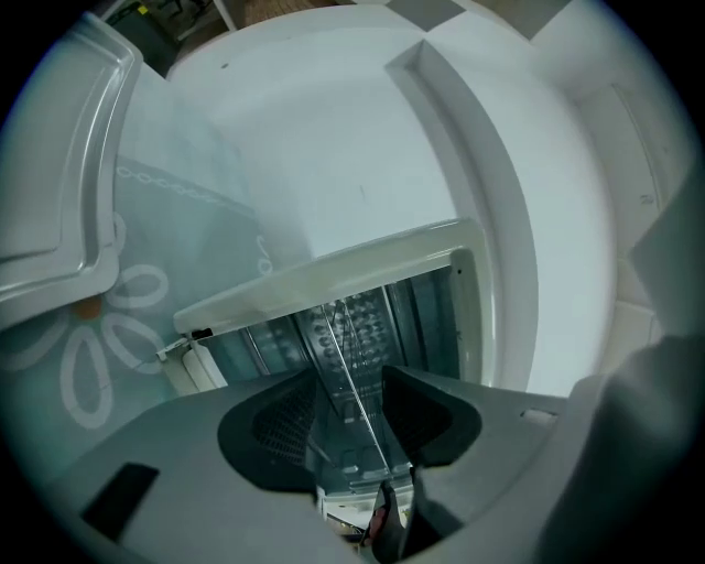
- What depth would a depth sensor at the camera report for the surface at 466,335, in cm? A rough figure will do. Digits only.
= 10
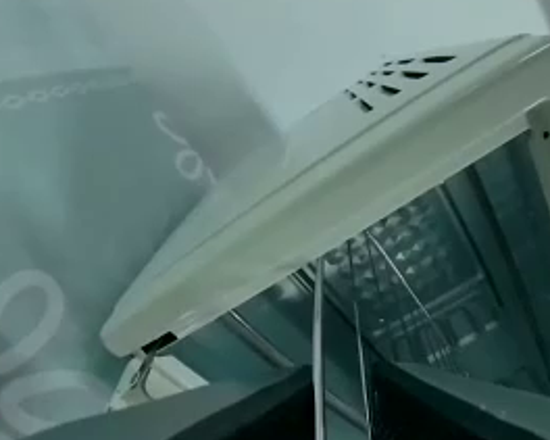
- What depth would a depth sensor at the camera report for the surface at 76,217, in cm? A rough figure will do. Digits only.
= 21
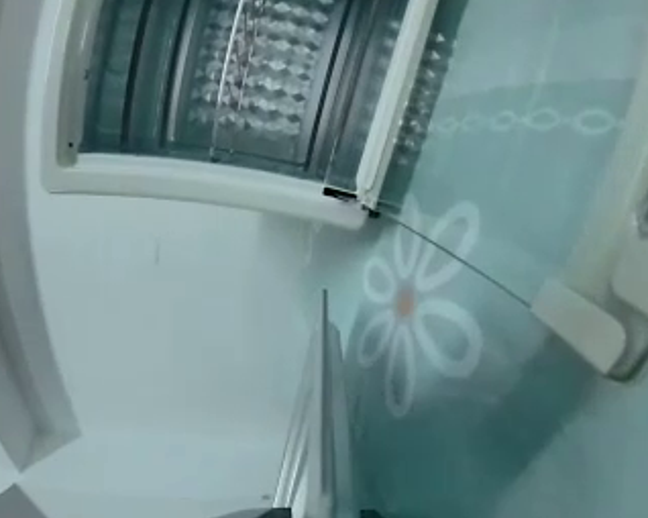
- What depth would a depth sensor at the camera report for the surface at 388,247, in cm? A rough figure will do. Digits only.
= 25
